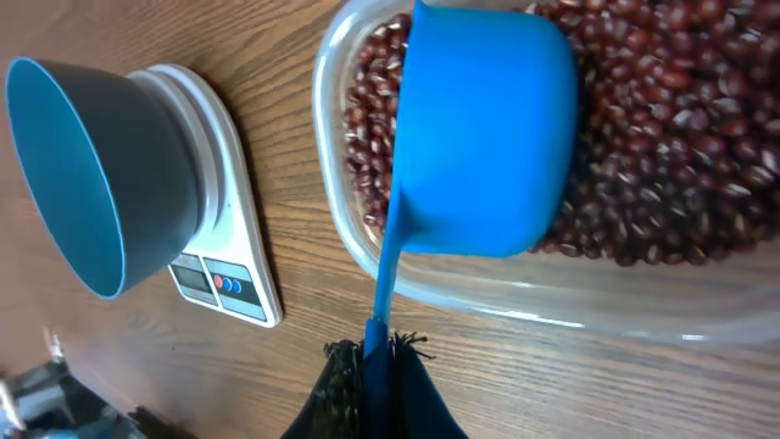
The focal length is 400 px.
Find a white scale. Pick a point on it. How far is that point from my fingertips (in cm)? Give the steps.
Where the fingertips would meet: pixel (385, 363), depth ≈ 9.5 cm
White scale: pixel (221, 273), depth ≈ 34.5 cm
Forward = object depth - fingertip depth = 34.5 - 9.5 = 25.0 cm
Right of the fingertips ≈ -14.4 cm
Down from the fingertips ≈ 1.4 cm
Distance = √(forward² + right² + down²) = √(25.0² + (-14.4)² + 1.4²) = 28.9 cm
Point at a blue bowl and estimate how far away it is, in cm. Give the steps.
Location: (99, 139)
Edges: (55, 62), (158, 269)
Size in pixels = √((158 - 55)² + (269 - 62)²) = 231 px
Real size ≈ 13.7 cm
Distance = focal length × real size / size in pixels = 400 × 13.7 / 231 = 23.7 cm
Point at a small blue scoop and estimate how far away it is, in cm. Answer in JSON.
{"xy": [489, 90], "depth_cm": 11.1}
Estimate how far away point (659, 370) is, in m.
0.181
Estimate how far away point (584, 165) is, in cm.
13.4
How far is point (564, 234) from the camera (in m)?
0.139
